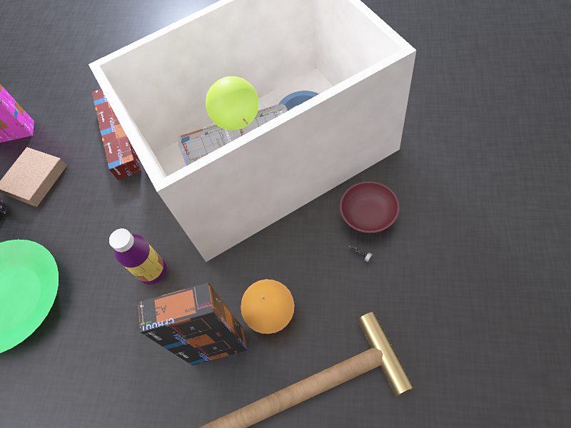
Find the distance between the hammer at pixel column 327, row 379 and the camera. I need it in inches. Return JSON.
Answer:
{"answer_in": 24.1}
farther from camera: the box at pixel column 31, row 176 or the bottle at pixel column 138, row 257? Return JSON.
Answer:
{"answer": "box"}
Which sits in front relative to the camera, the spot at pixel column 36, row 65 or the bowl at pixel column 369, row 207? Return JSON.
Answer:
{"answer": "bowl at pixel column 369, row 207"}
Please tell me the depth of the spot at pixel column 18, row 334 as seen from the camera. I need it in inches. Return JSON.
Answer:
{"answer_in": 27.7}
Out of the spot at pixel column 40, row 167 and the spot at pixel column 166, row 341, which is closer in? Return JSON.
Answer:
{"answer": "spot at pixel column 166, row 341"}
Depth check: is the spot at pixel column 389, row 368 in front of the spot at pixel column 141, row 229 from the camera's point of view? Return JSON.
Answer:
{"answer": true}
Calculate the distance from the box at pixel column 31, row 176 to the bottle at pixel column 138, row 257. I need it in inches. Return JSON.
Answer:
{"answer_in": 13.0}
